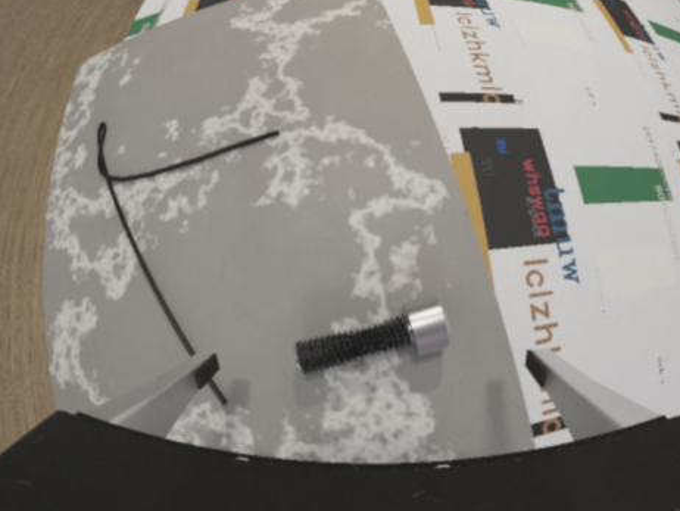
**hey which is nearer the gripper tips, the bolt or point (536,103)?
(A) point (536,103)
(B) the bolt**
(B) the bolt

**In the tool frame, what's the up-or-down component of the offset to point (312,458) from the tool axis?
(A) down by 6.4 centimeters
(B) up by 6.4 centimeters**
(A) down by 6.4 centimeters

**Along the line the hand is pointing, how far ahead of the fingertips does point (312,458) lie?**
2.0 centimeters

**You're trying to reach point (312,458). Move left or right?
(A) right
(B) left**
(B) left

